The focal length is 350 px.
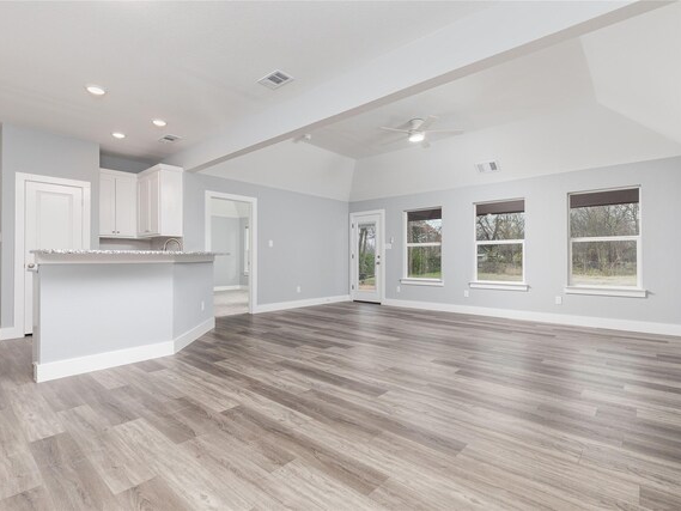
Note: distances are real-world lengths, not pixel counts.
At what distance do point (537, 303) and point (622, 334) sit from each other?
1176 millimetres

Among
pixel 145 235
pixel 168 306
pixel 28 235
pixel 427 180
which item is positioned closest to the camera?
pixel 168 306

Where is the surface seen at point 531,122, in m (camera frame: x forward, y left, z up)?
(4.90, -2.65, 1.84)

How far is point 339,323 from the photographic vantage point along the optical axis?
544 centimetres

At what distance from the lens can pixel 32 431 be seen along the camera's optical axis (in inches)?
81.7

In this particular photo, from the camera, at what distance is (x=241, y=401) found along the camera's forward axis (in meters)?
2.52

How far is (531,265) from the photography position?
5.73 metres

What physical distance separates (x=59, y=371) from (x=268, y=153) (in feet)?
13.8

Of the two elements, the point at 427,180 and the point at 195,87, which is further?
the point at 427,180

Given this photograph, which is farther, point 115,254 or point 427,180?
point 427,180

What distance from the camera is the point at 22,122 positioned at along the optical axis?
14.3ft

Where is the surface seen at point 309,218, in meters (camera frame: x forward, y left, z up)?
(7.47, 0.66, 0.78)

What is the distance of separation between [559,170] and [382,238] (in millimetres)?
3481

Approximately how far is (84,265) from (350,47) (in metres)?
2.91

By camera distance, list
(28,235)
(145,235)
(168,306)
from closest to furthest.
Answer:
(168,306) < (28,235) < (145,235)

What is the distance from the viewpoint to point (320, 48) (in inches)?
113

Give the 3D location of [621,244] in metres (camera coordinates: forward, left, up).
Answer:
(5.07, -4.03, 0.15)

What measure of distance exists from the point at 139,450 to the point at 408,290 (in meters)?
5.99

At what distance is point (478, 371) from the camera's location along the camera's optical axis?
3.18 meters

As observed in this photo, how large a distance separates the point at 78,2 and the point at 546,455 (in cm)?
395

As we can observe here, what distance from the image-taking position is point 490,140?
5.43m

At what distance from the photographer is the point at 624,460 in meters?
1.80

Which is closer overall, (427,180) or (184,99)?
(184,99)
